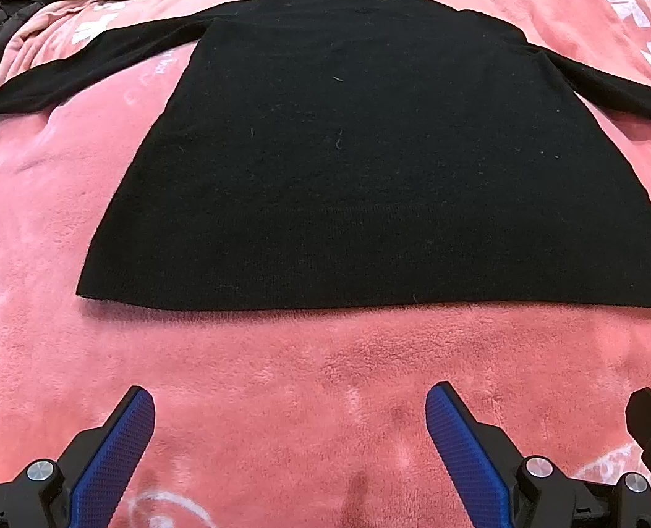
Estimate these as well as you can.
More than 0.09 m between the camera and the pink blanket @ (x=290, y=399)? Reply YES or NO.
YES.
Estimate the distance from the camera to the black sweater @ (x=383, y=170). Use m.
0.22 m.
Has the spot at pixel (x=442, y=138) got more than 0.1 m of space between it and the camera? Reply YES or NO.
YES.
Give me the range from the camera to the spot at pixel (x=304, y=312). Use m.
0.18 m.
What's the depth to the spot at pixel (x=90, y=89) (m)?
0.34 m.
